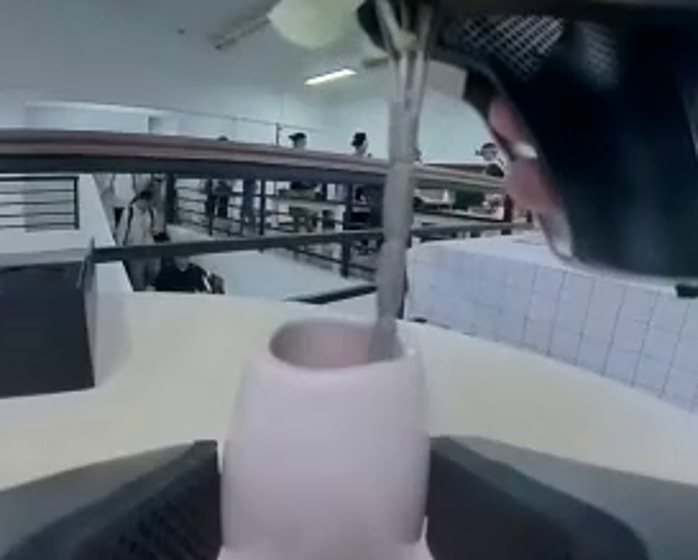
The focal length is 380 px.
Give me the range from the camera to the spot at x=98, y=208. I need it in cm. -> 405.0 centimetres
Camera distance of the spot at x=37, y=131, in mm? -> 526 millimetres
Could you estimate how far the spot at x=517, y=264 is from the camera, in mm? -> 913 millimetres
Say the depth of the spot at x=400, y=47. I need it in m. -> 0.081 metres
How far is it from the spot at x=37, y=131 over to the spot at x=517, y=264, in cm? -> 105.4 centimetres
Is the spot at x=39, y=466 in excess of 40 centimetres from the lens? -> no
